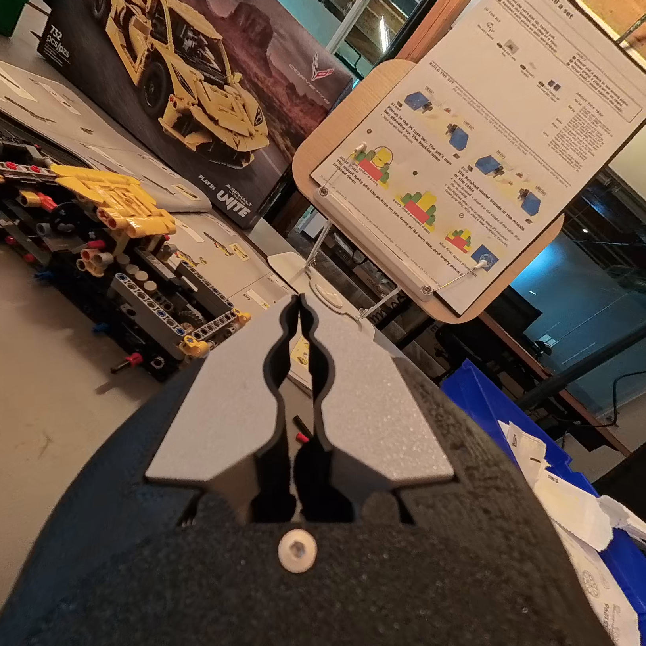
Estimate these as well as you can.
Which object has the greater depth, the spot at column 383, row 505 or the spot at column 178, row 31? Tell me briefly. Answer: Farther: the spot at column 178, row 31
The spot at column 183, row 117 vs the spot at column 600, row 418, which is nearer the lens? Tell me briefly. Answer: Closer: the spot at column 183, row 117
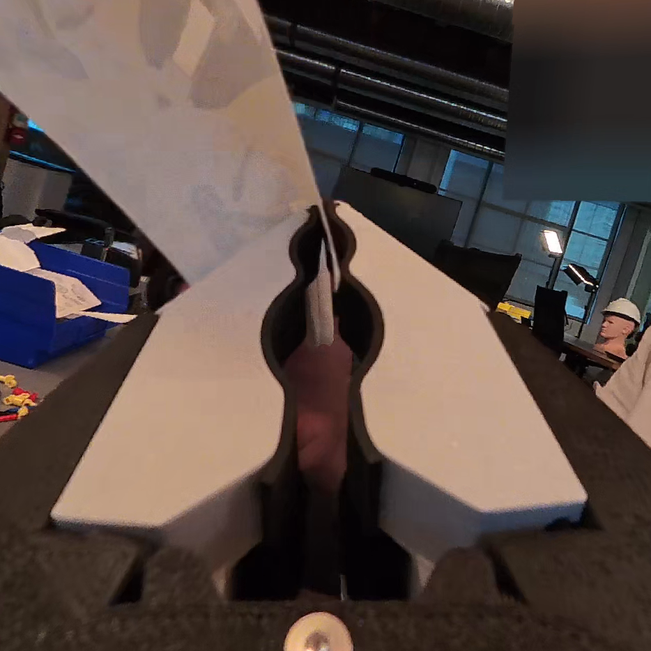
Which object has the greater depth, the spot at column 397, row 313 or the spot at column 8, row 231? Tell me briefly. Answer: Farther: the spot at column 8, row 231
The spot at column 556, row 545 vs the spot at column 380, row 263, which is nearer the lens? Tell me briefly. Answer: Closer: the spot at column 556, row 545
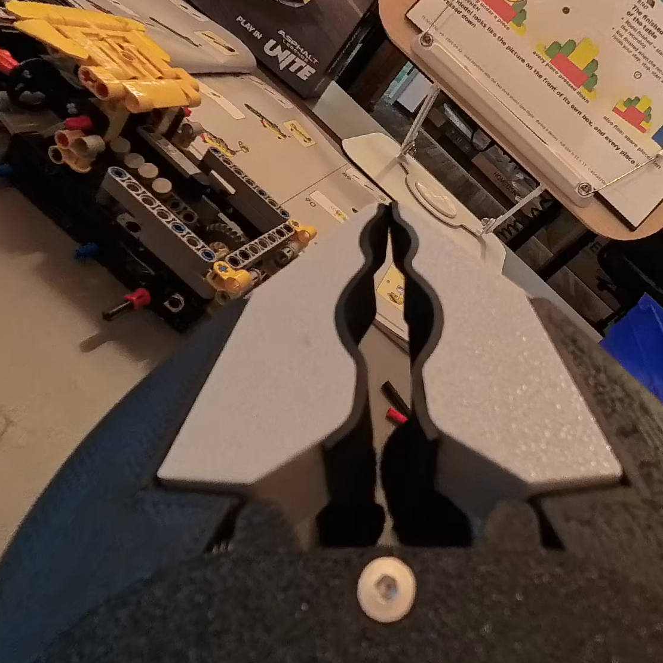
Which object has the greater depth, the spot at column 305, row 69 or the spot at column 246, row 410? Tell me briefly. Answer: Farther: the spot at column 305, row 69
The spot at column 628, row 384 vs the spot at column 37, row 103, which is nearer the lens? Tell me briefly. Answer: Closer: the spot at column 628, row 384
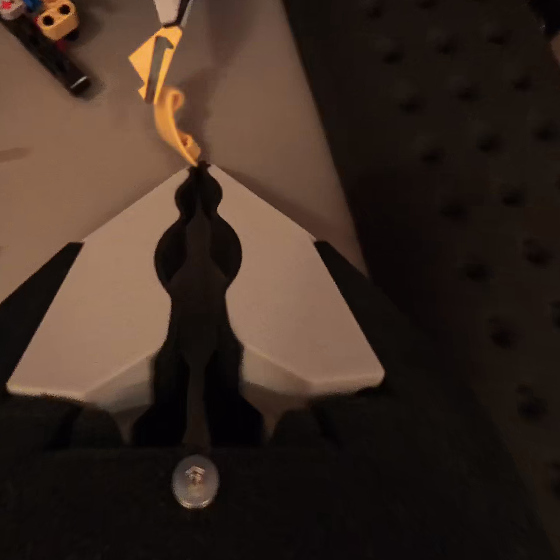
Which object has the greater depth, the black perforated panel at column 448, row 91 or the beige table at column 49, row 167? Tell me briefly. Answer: Farther: the black perforated panel
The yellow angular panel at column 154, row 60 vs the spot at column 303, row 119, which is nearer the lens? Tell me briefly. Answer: Closer: the yellow angular panel at column 154, row 60
